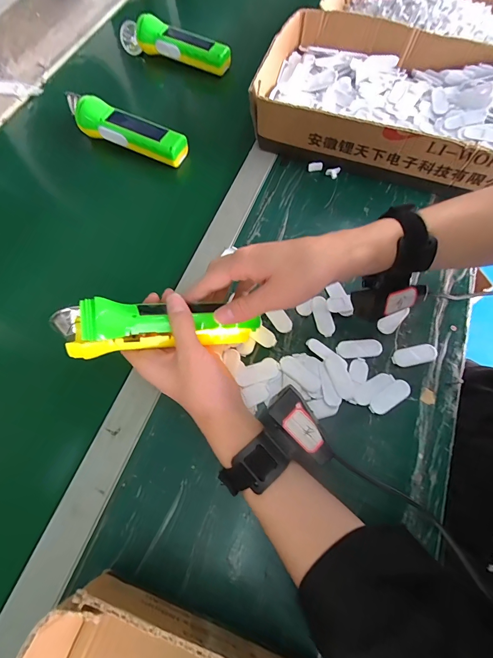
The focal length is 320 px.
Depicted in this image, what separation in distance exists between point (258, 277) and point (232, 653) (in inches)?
10.52

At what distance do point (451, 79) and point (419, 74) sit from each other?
4.7cm

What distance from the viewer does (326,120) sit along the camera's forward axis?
1.327 ft

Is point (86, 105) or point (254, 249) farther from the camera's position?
point (86, 105)

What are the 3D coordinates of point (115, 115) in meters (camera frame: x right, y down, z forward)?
(-0.201, -0.327, 0.496)

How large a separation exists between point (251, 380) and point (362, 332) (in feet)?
0.46

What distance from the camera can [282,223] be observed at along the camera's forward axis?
43.2 centimetres

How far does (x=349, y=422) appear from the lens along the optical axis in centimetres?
34.1

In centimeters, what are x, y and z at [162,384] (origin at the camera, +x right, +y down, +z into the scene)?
(-7.6, 5.0, 29.0)

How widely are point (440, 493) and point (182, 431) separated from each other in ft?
0.85

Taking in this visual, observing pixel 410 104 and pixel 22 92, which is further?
pixel 22 92

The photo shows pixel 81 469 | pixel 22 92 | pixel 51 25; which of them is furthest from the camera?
pixel 51 25

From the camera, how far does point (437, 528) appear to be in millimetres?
299

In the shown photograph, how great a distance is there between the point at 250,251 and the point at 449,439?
0.907ft

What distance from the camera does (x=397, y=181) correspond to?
45.7 cm

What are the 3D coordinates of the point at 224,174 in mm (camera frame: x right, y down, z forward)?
(-64, -446, 934)

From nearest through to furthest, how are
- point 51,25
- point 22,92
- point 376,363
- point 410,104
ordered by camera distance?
point 376,363 < point 410,104 < point 22,92 < point 51,25

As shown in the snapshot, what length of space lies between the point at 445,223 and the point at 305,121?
0.24 m

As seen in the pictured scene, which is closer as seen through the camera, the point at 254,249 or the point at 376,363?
the point at 254,249

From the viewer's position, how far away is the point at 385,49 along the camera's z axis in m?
0.51

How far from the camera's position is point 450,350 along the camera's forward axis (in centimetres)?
36.8

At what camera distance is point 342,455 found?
0.34 meters

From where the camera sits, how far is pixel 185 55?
557 millimetres
